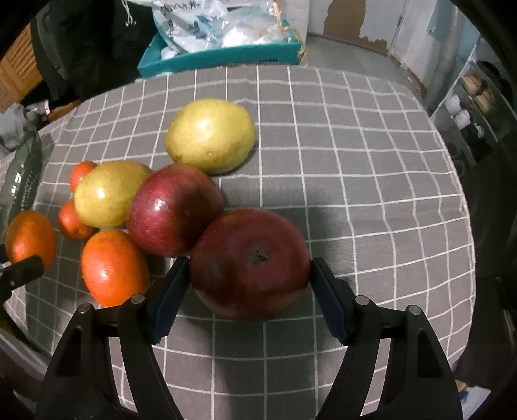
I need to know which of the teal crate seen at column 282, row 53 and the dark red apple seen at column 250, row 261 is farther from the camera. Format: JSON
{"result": "teal crate"}

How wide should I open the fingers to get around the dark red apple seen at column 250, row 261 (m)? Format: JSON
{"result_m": 0.065}

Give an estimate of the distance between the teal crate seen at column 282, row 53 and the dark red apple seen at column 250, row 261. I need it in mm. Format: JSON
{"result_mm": 414}

